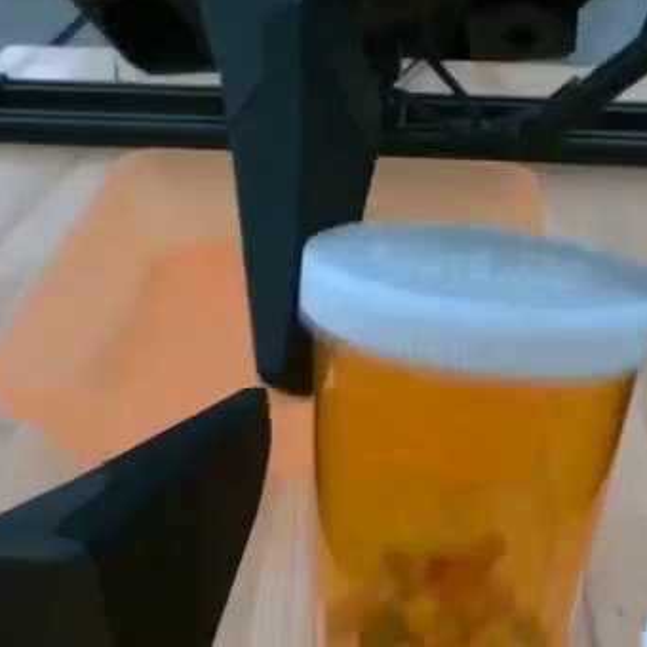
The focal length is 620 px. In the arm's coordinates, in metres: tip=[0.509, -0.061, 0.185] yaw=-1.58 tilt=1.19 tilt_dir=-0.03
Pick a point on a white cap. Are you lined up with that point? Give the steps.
White cap: at (467, 297)
Spot straight below the gripper: (471, 418)
Gap right in the picture ≈ -0.007 m
Gap up in the picture ≈ -0.023 m (measured in the arm's xy plane; from this camera angle, the point appears above the landing spot)
Picture right, in the arm's axes = (cos(yaw), sin(yaw)) = (cos(-1.58), sin(-1.58)) = (-0.009, -1.000)
Picture up, in the arm's axes = (-sin(yaw), cos(yaw)) = (1.000, -0.009)
Move = gap right × picture right + gap up × picture up = -0.007 × (-0.009, -1.000) + (-0.023) × (1.000, -0.009) = (-0.023, 0.007) m
Target = tip + move = (0.509, -0.061) + (-0.023, 0.007) = (0.486, -0.054) m
Length of the move = √((-0.023)² + 0.007²) = 0.024 m
Lined up (within 0.02 m)? 0.024 ≥ 0.02, so no
